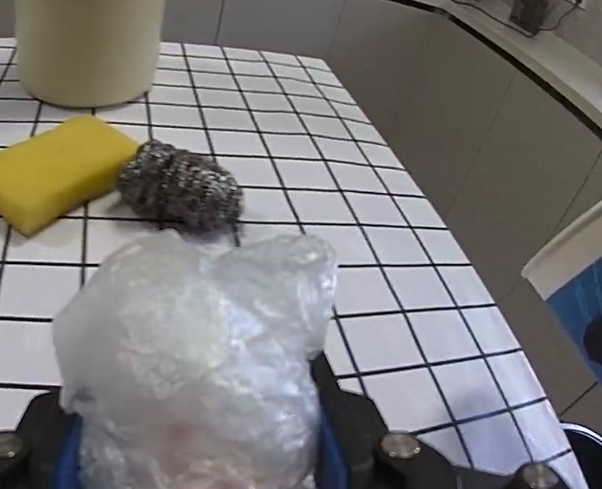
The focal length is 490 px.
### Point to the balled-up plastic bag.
x=204, y=418

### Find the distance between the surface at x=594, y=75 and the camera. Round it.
Roughly 157 cm.

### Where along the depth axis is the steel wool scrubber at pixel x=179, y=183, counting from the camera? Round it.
Depth: 26 cm.

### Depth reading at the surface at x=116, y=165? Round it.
It's roughly 28 cm from the lens.

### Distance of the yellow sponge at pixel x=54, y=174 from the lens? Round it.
Around 25 cm.

